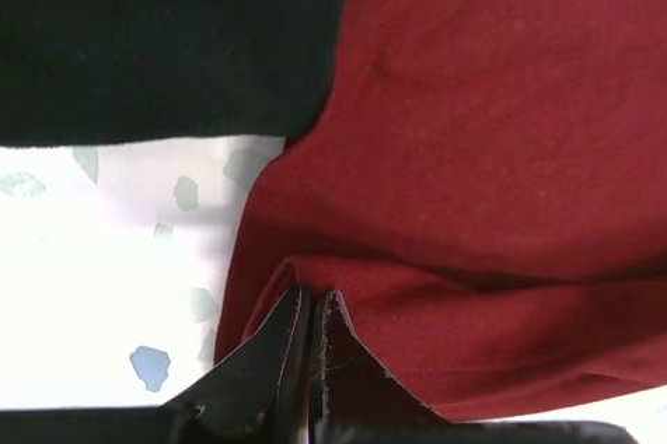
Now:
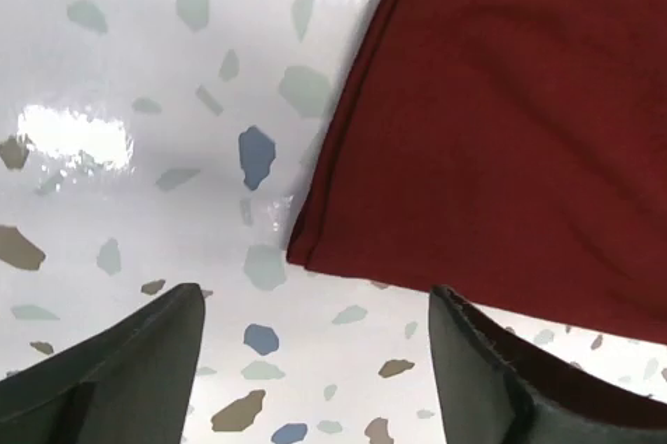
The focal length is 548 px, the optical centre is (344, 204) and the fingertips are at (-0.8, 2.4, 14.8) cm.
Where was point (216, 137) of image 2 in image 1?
[103, 365]
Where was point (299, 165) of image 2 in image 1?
[197, 362]
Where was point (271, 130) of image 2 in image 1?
[159, 344]
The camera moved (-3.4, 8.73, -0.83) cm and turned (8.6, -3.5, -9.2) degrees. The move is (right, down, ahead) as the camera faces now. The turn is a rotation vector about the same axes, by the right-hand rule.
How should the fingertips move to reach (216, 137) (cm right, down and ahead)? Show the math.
Match in image 1: (103, 365)
Lens distortion: small
Without the rotation = (103, 365) rotated by (-8.6, 3.5, 9.2) degrees = (101, 413)
Parallax in y = 413 - 137 = 276 px
Pixels from centre = 413 - 204 = 209 px
Depth = (focal length * move down - pixels from centre * move ahead) / parallax = (548 * 8.73 - 209 * (-0.83)) / 276 = (4784.04 - (-173.47)) / 276 = 4957.51 / 276 = 18.0 cm
Right of the camera = (x - centre x) * depth / focal length = (216 - 344) * 18.0 / 548 = -4.2 cm
Down from the camera = (y - centre y) * depth / focal length = (137 - 204) * 18.0 / 548 = -2.2 cm
Offset = (right, down, depth) - fingertips = (-4.2, -2.2, 18.0) - (-0.8, 2.4, 14.8) = (-3.4, -4.6, 3.2) cm
Between the fingers? no
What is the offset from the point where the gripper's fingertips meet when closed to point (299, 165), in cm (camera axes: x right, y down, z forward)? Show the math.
Match in image 1: (197, 362)
Lens distortion: small
Without the rotation = (197, 362) rotated by (-8.6, 3.5, 9.2) degrees = (195, 428)
Parallax in y = 428 - 165 = 263 px
Pixels from centre = 428 - 204 = 224 px
Depth = (focal length * move down - pixels from centre * move ahead) / parallax = (548 * 8.73 - 224 * (-0.83)) / 263 = (4784.04 - (-185.92)) / 263 = 4969.96 / 263 = 18.9 cm
Right of the camera = (x - centre x) * depth / focal length = (299 - 344) * 18.9 / 548 = -1.6 cm
Down from the camera = (y - centre y) * depth / focal length = (165 - 204) * 18.9 / 548 = -1.3 cm
Offset = (right, down, depth) - fingertips = (-1.6, -1.3, 18.9) - (-0.8, 2.4, 14.8) = (-0.8, -3.7, 4.1) cm
Between the fingers? no
